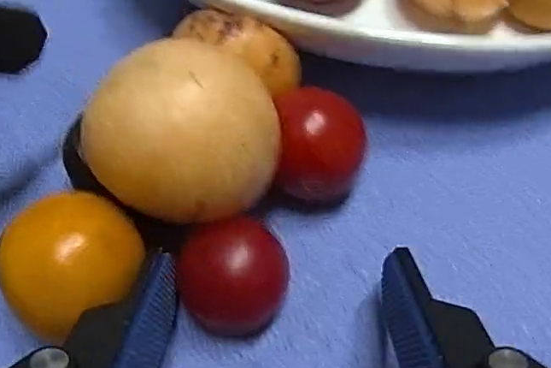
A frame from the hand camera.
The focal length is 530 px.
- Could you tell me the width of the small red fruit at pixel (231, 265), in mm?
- 26 millimeters
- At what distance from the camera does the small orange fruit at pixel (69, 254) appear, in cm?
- 10.3 centimeters
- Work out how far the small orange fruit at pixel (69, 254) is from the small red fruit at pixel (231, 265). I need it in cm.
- 3.5 centimeters
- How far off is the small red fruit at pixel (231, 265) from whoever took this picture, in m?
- 0.113 meters
